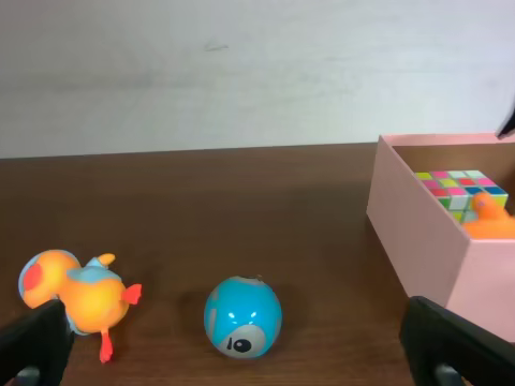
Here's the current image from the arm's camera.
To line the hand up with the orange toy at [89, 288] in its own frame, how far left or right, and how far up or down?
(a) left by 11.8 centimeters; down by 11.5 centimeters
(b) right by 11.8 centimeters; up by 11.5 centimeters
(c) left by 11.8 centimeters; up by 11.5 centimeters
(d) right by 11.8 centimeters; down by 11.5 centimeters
a
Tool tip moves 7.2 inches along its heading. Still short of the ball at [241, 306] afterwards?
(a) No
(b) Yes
a
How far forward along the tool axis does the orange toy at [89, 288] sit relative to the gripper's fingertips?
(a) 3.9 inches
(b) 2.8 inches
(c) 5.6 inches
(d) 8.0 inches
c
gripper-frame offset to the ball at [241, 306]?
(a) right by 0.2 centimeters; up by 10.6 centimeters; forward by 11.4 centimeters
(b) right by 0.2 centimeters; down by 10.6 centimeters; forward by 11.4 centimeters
b
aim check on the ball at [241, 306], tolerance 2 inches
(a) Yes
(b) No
b
